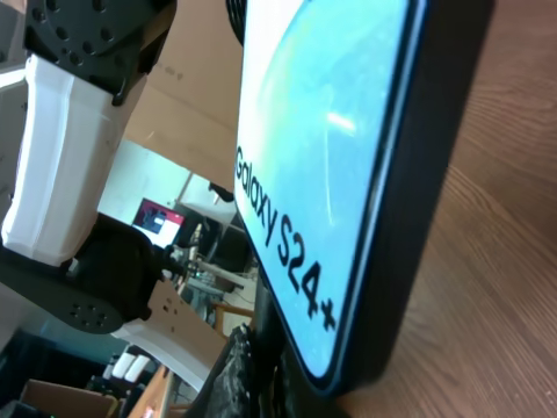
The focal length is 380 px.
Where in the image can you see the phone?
[327, 139]

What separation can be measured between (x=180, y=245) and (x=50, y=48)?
2.783 m

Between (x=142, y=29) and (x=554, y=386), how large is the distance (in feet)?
1.309

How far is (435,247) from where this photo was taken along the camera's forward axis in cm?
50.7

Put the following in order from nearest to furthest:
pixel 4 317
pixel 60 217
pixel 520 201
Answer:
1. pixel 60 217
2. pixel 520 201
3. pixel 4 317

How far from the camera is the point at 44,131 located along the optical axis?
24.3 cm

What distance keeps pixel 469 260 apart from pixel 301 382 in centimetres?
44.3

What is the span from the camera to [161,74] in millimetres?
846

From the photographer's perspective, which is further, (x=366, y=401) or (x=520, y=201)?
(x=366, y=401)

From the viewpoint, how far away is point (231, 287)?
10.844 feet

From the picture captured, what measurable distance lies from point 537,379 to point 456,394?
86 millimetres

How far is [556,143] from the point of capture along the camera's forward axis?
15.99 inches

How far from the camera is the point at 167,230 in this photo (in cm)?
296.4

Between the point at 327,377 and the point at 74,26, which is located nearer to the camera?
the point at 327,377

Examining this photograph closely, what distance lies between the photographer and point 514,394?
1.087ft

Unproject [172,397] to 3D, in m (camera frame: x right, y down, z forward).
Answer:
(-0.479, 0.851, 1.690)

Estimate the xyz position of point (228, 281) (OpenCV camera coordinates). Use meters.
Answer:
(-0.438, 0.631, 3.280)

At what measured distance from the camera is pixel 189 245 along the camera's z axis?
2.871 m
